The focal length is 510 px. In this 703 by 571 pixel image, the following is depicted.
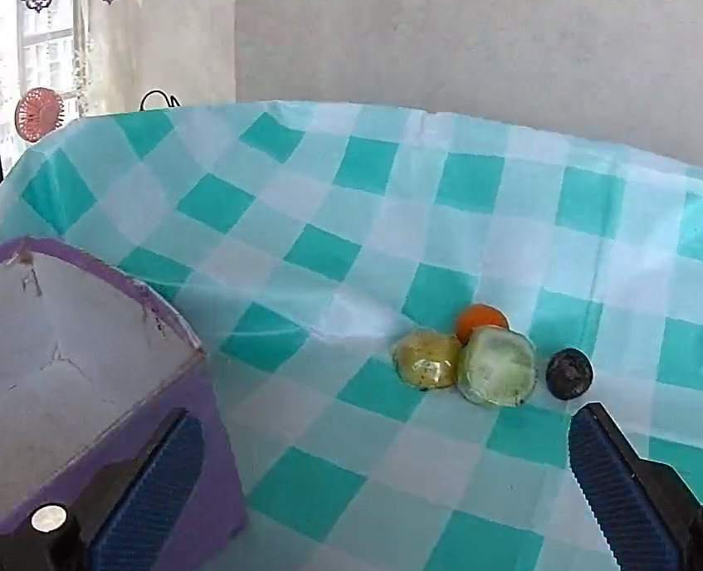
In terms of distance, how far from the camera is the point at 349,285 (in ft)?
1.460

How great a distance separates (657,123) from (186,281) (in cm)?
69.9

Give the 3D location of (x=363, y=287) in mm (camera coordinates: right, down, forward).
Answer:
(10, 2, 453)

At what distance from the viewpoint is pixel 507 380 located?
1.127ft

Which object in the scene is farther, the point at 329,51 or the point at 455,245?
the point at 329,51

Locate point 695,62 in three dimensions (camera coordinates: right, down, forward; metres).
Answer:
(0.505, -0.333, 0.580)

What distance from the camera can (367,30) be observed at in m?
0.889

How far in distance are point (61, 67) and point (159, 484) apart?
54.54 inches

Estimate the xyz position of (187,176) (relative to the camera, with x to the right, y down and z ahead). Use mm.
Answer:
(-158, -104, 467)

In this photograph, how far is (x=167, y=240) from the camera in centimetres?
42.7

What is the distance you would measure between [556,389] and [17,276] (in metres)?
0.424

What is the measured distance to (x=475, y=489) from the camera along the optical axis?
29.0 cm

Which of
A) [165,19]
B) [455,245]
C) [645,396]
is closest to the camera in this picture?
[645,396]

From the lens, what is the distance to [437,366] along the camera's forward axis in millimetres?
372

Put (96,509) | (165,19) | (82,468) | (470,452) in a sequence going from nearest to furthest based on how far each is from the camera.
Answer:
(96,509) < (82,468) < (470,452) < (165,19)

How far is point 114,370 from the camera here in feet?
1.085

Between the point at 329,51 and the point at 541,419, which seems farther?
the point at 329,51

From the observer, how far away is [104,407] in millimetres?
345

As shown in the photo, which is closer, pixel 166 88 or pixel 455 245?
pixel 455 245

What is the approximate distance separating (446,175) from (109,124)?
311mm

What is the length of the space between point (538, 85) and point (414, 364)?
23.40 inches

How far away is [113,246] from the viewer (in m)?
0.401

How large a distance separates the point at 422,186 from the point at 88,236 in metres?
0.305
